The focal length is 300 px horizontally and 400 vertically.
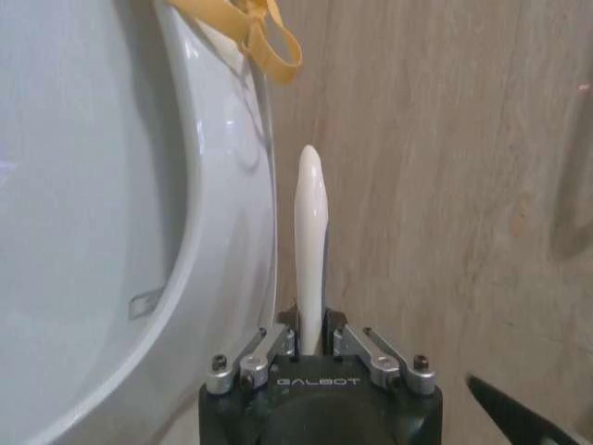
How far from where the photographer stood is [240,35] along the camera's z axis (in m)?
0.236

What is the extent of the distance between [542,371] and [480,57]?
346 mm

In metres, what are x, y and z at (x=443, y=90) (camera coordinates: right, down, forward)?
(0.220, -0.155, 0.455)

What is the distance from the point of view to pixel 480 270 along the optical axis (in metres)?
0.444

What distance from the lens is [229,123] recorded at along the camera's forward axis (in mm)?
233

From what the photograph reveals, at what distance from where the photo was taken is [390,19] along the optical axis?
0.486 m

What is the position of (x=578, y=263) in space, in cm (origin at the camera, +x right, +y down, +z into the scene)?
(36.9, 3.8, 39.0)

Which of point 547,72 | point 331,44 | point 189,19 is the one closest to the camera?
point 189,19

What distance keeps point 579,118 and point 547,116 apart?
33 millimetres

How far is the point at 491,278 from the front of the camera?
437mm

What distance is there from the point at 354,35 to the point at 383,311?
1.188ft

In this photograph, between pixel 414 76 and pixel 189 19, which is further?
pixel 414 76

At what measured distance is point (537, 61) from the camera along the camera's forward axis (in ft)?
1.311

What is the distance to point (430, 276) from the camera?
0.478 metres

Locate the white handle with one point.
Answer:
(311, 251)

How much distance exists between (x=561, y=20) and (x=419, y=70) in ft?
0.574

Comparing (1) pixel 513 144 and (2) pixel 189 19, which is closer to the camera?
(2) pixel 189 19

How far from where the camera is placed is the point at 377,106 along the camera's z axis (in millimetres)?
503
